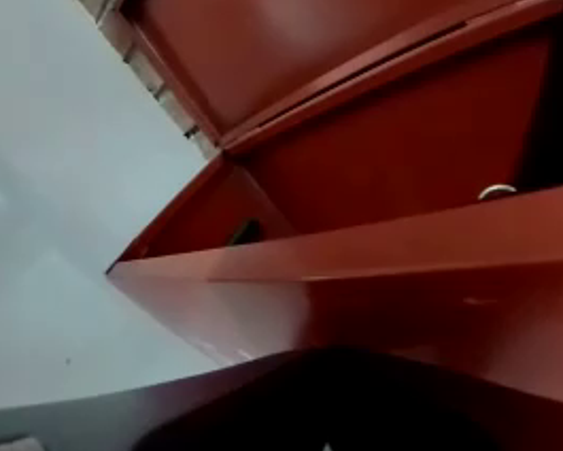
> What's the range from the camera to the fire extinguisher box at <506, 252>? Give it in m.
Looks like 0.046 m.
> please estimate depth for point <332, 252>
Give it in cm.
Somewhere near 9.8 cm.
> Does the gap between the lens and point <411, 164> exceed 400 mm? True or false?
False
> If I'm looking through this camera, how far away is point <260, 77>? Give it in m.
0.279 m from the camera.
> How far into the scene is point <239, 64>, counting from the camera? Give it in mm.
About 282 mm.
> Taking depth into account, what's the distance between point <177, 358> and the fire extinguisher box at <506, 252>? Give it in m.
~0.464 m
